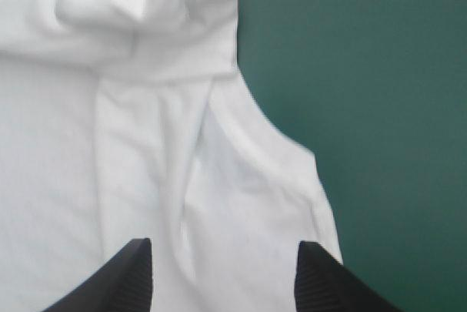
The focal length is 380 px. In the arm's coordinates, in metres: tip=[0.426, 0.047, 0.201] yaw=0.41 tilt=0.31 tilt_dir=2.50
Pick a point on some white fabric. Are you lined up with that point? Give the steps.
White fabric: at (122, 130)
Where the gripper would land: (251, 200)
Offset right in the picture ≈ -0.082 m
Offset up in the picture ≈ 0.042 m
Picture right, in the arm's axes = (cos(yaw), sin(yaw)) = (cos(0.41), sin(0.41)) = (0.917, 0.399)
Picture up, in the arm's axes = (-sin(yaw), cos(yaw)) = (-0.399, 0.917)
Move = offset right × picture right + offset up × picture up = -0.082 × (0.917, 0.399) + 0.042 × (-0.399, 0.917) = (-0.092, 0.006) m
Target = tip + move = (0.426, 0.047) + (-0.092, 0.006) = (0.334, 0.053) m
Length of the move = √((-0.092)² + 0.006²) = 0.092 m
Lined up (within 0.02 m)? 0.092 ≥ 0.02, so no
